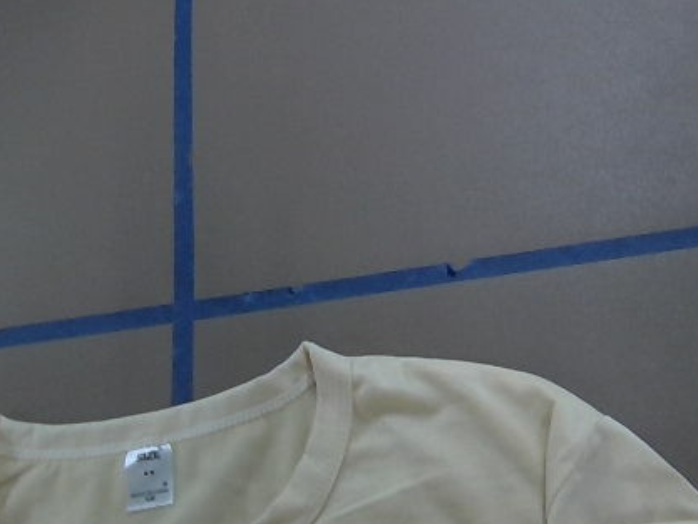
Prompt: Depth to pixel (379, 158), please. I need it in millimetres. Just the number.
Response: 386

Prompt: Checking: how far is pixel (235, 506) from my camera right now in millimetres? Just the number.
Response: 330

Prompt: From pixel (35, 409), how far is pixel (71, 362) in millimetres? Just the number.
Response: 25

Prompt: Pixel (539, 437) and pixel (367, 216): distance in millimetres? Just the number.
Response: 132

